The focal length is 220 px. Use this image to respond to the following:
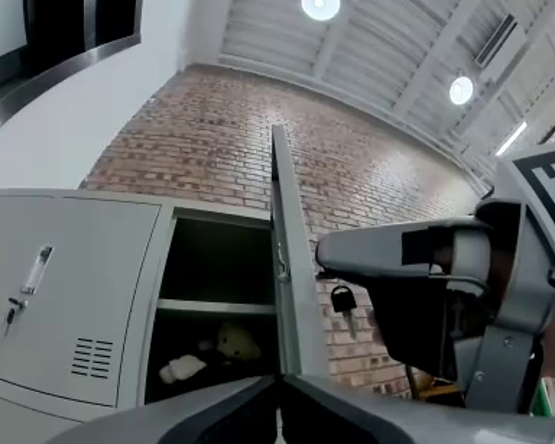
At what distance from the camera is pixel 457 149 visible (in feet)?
14.411

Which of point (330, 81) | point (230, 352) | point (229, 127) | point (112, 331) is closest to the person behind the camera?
point (112, 331)

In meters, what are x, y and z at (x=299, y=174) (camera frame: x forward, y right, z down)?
(1.558, 0.155, -0.337)

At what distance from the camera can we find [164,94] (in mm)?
1893

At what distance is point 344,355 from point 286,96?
117.95 inches

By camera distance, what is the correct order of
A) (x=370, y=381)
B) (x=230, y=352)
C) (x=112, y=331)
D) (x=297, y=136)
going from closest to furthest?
1. (x=112, y=331)
2. (x=230, y=352)
3. (x=370, y=381)
4. (x=297, y=136)

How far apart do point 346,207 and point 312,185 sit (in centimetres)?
26.9

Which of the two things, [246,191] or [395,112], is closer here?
[246,191]

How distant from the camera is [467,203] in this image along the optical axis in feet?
9.557

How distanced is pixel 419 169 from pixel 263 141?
230.0 cm

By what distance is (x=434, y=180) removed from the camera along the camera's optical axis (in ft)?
9.149

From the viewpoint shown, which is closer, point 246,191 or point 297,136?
point 246,191

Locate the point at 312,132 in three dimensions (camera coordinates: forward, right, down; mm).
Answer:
(2183, 347, -903)

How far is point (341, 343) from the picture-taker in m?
0.806

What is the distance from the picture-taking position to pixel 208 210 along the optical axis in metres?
0.524

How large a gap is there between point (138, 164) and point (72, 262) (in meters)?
1.013

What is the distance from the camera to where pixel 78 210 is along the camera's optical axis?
0.409 meters

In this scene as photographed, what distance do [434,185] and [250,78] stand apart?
9.334 ft

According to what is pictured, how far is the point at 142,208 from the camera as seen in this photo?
0.469 meters

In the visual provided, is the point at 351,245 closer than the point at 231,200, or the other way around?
the point at 351,245

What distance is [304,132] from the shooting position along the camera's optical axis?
210.9 centimetres

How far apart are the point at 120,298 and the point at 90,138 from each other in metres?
1.163

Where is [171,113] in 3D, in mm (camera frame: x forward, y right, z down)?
(1661, -840, -911)
